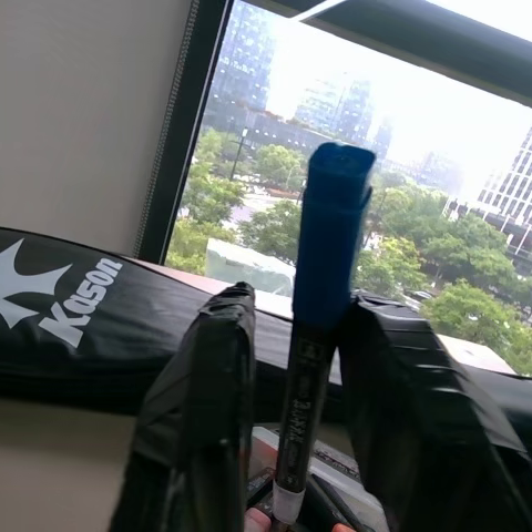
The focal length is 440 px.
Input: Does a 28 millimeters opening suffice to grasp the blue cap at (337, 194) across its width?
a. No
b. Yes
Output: b
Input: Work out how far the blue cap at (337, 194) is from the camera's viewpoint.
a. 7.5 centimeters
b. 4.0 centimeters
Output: a
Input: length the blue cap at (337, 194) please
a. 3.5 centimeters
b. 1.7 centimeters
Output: a
